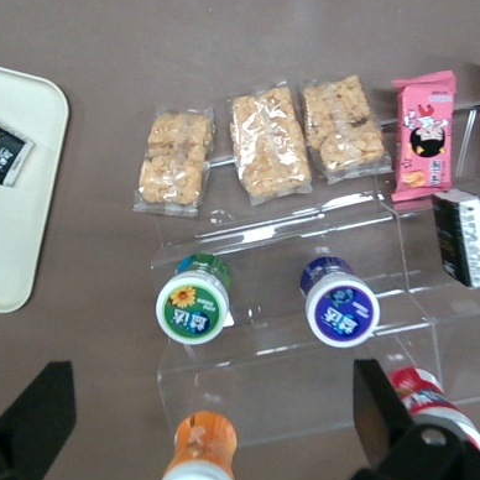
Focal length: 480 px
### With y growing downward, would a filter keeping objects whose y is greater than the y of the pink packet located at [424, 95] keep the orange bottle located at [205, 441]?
yes

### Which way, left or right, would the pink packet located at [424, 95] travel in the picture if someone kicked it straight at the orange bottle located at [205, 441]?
left

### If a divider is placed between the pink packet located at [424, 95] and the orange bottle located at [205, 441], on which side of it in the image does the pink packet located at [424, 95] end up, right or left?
right

